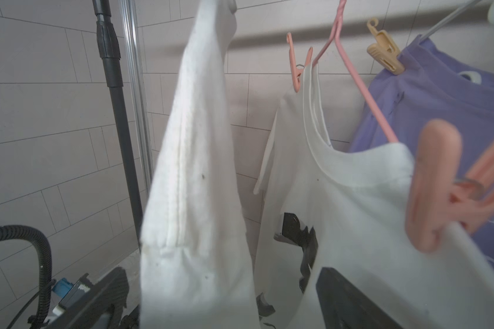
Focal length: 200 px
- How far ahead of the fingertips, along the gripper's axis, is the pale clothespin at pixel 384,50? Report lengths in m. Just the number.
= 0.229
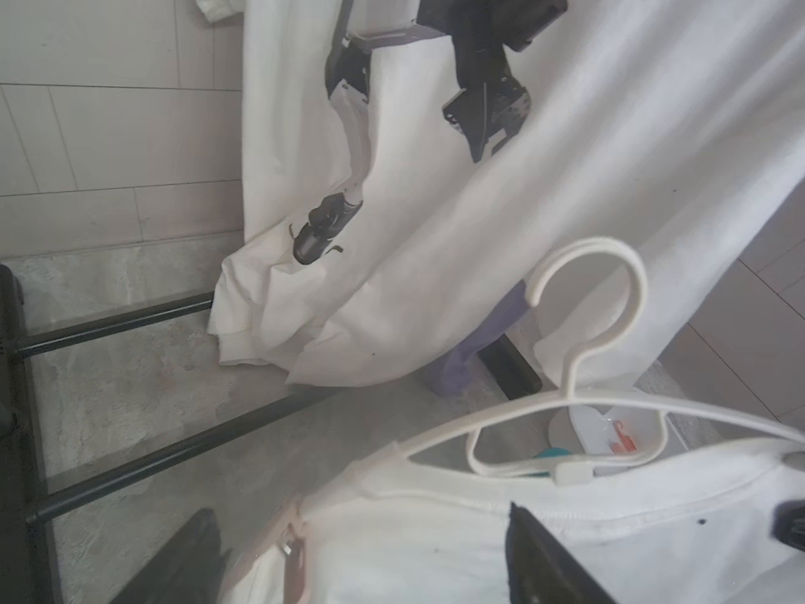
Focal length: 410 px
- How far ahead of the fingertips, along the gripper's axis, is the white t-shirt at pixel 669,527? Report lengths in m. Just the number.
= 0.071
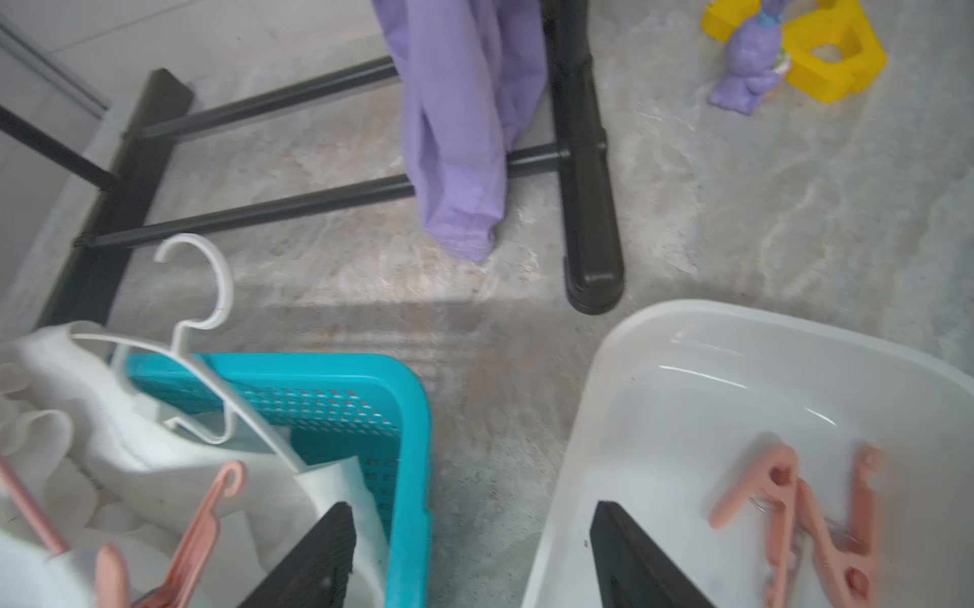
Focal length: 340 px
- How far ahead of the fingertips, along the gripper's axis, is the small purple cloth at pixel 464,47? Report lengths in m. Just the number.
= 0.151
